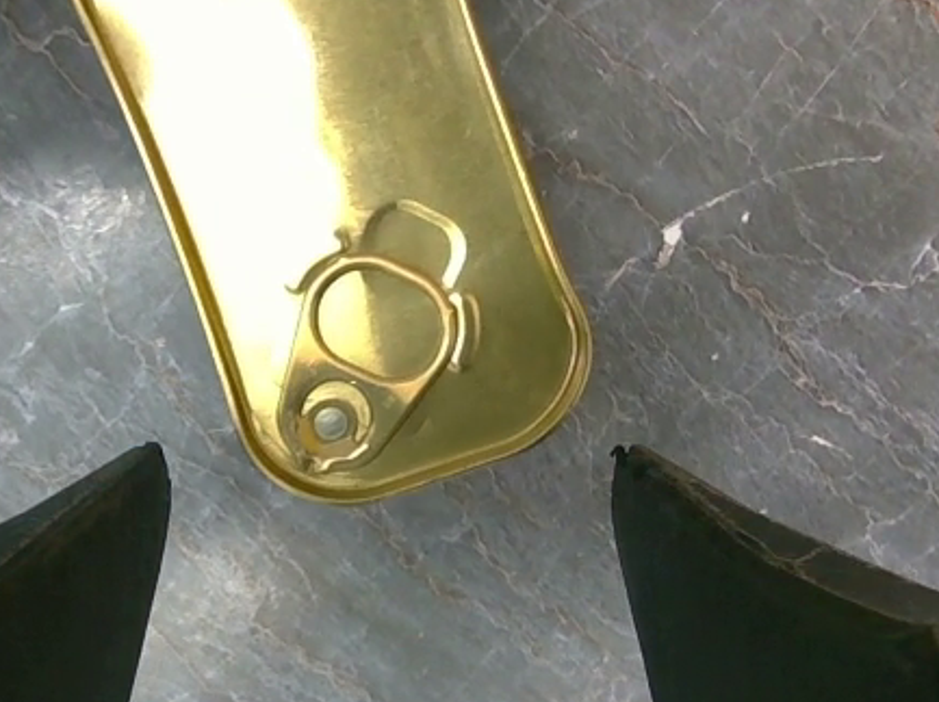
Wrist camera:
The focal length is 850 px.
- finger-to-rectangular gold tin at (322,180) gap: 5 centimeters
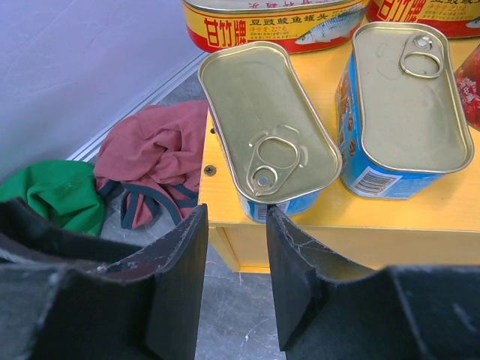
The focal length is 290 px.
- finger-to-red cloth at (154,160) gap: 40 centimeters
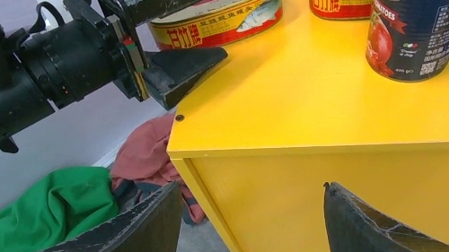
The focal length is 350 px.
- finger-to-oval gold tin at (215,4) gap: 26 centimeters
